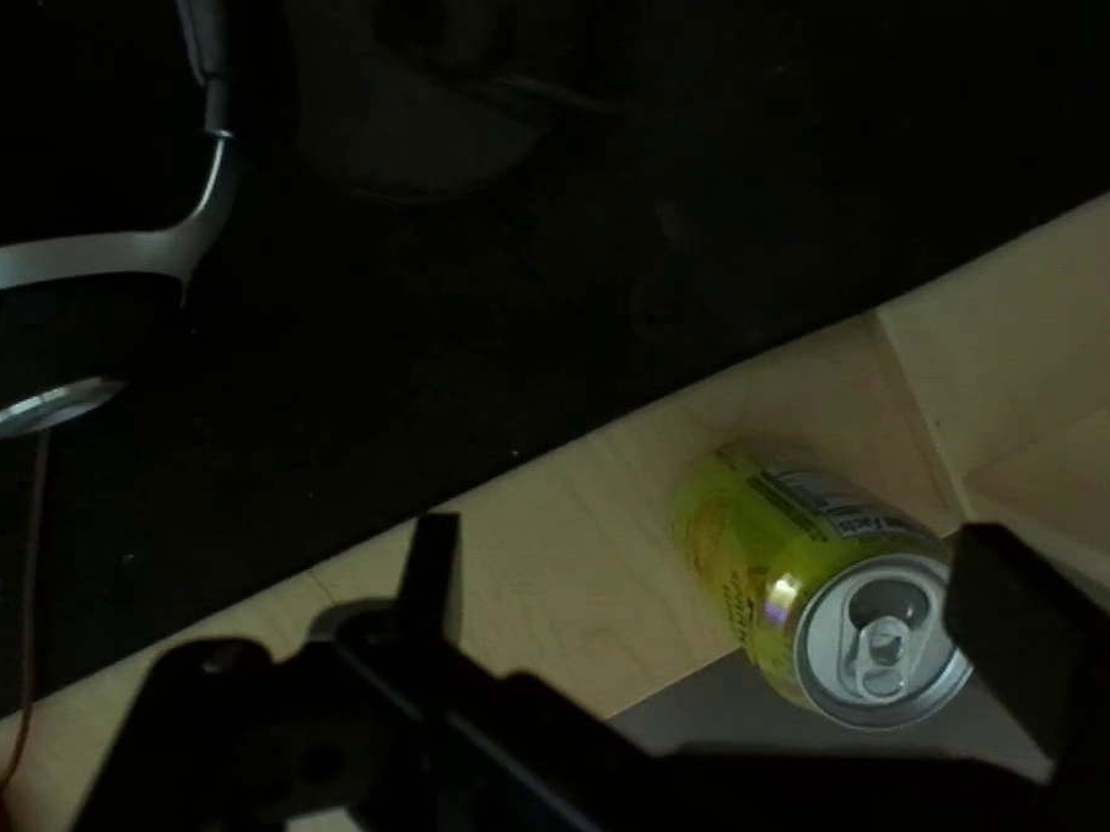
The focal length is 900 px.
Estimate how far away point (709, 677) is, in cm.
38.2
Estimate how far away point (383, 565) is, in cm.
35.6
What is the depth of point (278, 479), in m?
0.342
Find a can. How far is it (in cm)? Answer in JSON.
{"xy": [822, 566], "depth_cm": 24.3}
